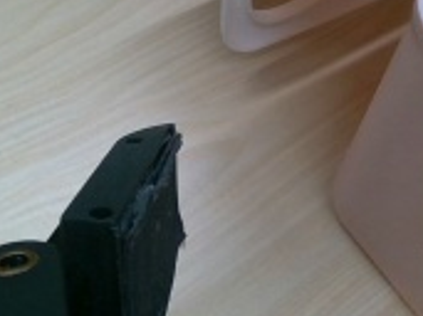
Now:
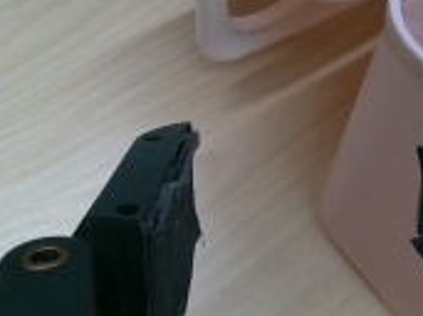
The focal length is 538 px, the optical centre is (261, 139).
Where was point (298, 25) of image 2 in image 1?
[316, 18]
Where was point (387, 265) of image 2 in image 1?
[397, 250]
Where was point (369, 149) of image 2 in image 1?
[388, 139]
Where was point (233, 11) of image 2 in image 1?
[257, 3]
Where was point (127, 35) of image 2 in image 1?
[150, 21]
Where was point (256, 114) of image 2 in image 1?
[273, 103]
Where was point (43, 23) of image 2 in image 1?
[69, 6]
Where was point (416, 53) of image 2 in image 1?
out of view
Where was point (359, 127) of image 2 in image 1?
[379, 118]
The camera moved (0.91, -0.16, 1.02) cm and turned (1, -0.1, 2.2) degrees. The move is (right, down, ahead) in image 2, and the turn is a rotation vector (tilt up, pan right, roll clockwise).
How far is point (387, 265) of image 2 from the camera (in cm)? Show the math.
In image 1: (397, 250)
Lens distortion: small
Without the rotation = (397, 250) rotated by (-1, 0.1, -2.2) degrees = (403, 255)
Shift in x = 403 − 387 = 16 px
Pixels from centre = 403 − 261 = 142 px
Depth = (focal length × move right − pixels from centre × move ahead) ÷ shift = (538 × 0.91 − 142 × 1.02) ÷ 16 = (489.58 − 144.84) ÷ 16 = 344.74 ÷ 16 = 21.5 cm
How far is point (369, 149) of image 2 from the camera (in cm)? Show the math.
In image 1: (388, 139)
Lens distortion: small
Without the rotation = (388, 139) rotated by (-1, 0.1, -2.2) degrees = (389, 143)
Shift in x = 389 − 369 = 20 px
Pixels from centre = 389 − 261 = 128 px
Depth = (focal length × move right − pixels from centre × move ahead) ÷ shift = (538 × 0.91 − 128 × 1.02) ÷ 20 = (489.58 − 130.56) ÷ 20 = 359.02 ÷ 20 = 18.0 cm
